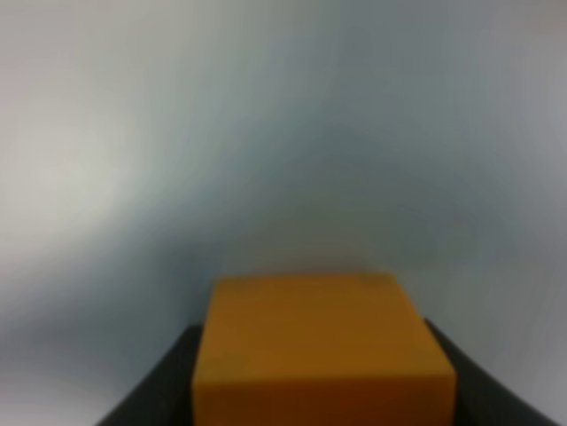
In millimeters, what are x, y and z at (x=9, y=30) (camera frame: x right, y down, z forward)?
(-54, -36, 106)

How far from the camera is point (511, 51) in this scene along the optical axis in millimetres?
116

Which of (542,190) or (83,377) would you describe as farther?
(542,190)

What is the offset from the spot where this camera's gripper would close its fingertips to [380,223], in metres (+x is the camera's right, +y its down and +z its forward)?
(0.019, -0.028, 0.003)

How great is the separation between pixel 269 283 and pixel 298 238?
12mm

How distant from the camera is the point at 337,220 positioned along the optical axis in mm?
122

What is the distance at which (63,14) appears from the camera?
0.346 feet

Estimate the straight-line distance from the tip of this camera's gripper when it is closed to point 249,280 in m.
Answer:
0.019

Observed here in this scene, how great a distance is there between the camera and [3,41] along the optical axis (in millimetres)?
106

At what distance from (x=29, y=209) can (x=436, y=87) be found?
9.1 centimetres

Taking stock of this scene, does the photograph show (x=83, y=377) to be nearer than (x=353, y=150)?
Yes

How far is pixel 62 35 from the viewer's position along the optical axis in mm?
107

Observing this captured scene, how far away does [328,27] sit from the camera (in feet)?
0.359

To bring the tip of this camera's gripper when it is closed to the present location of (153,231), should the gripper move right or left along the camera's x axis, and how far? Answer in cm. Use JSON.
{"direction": "left", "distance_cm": 3.2}

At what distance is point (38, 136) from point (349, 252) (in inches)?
2.84

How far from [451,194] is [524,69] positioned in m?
0.031

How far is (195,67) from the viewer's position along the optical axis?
0.359ft

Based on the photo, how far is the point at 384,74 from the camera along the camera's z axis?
11.3cm

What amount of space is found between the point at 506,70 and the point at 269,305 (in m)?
0.072

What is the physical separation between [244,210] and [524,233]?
0.066m

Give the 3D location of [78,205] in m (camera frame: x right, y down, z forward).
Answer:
(-0.045, -0.002, 0.118)

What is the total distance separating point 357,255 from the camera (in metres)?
0.127

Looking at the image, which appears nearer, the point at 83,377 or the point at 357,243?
the point at 83,377

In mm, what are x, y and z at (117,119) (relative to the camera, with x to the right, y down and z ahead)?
(-35, -20, 113)
